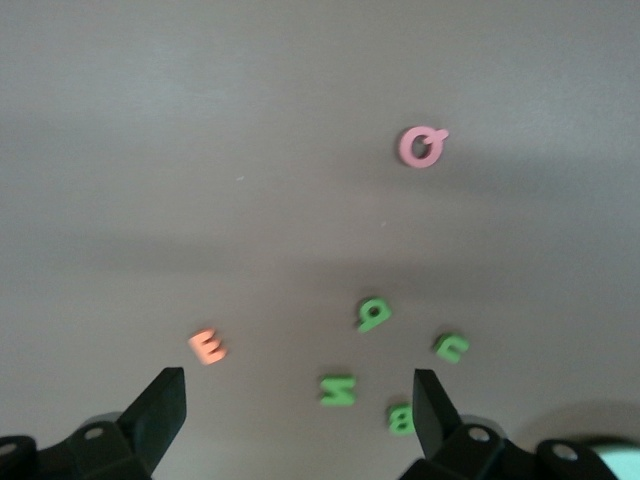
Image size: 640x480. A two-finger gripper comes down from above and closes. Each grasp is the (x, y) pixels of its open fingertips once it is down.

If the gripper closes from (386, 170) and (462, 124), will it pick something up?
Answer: Yes

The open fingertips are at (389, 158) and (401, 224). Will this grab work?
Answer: No

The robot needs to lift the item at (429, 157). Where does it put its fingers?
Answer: [[410, 179], [429, 112]]

